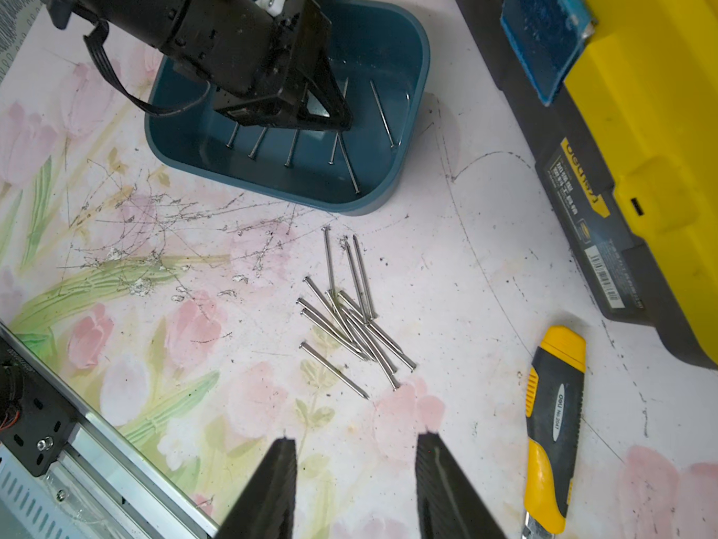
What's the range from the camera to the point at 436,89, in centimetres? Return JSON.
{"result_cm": 32.6}
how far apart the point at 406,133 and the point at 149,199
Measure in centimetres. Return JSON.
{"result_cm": 29.7}
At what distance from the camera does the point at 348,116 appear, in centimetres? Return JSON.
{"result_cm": 31.2}
